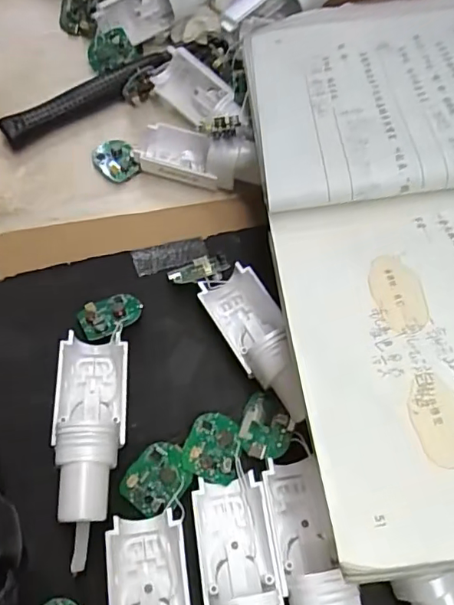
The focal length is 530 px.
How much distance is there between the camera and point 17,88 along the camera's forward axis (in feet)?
1.22

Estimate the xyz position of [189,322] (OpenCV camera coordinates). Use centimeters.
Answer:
(-2.1, 1.1, 30.7)

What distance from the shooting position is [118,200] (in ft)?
1.16

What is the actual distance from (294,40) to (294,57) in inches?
0.81

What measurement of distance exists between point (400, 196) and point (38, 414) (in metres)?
0.22

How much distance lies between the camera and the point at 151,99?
391 mm

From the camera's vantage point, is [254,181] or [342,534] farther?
[254,181]

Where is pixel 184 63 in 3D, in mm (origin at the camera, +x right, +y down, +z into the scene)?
(-30, -166, 366)

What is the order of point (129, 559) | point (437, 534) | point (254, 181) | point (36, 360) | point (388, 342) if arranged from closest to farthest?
point (437, 534) < point (388, 342) < point (129, 559) < point (36, 360) < point (254, 181)

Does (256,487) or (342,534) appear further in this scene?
(256,487)

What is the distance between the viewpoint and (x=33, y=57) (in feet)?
1.31

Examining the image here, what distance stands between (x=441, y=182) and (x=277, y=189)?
0.265 feet

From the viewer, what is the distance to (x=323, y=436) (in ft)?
0.70

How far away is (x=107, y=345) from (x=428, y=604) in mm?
194

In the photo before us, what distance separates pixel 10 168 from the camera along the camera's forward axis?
361 mm

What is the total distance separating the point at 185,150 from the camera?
0.35 metres

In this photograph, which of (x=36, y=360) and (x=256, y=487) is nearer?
(x=256, y=487)

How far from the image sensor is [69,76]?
0.38 meters

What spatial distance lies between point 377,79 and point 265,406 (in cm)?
19.6

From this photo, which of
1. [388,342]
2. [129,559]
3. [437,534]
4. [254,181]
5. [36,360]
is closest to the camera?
[437,534]

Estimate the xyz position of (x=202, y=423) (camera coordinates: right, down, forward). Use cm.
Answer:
(-1.3, 6.3, 27.7)

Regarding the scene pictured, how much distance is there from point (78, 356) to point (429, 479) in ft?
0.60

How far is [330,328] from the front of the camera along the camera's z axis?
231mm
